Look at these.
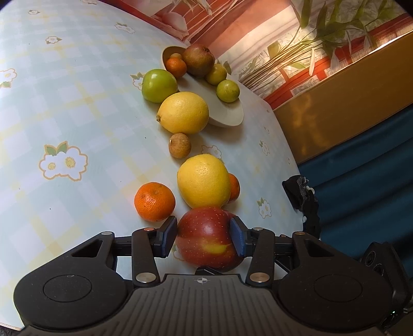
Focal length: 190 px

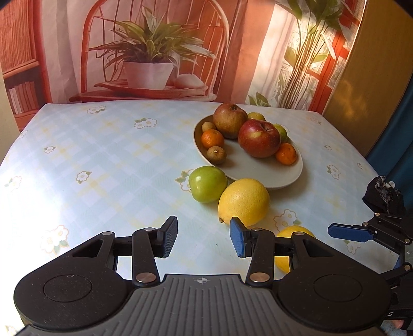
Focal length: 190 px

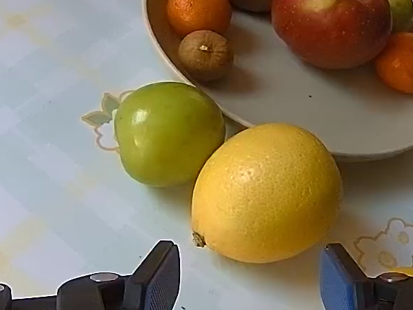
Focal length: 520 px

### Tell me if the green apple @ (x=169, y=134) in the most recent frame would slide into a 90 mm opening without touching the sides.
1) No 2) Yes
2

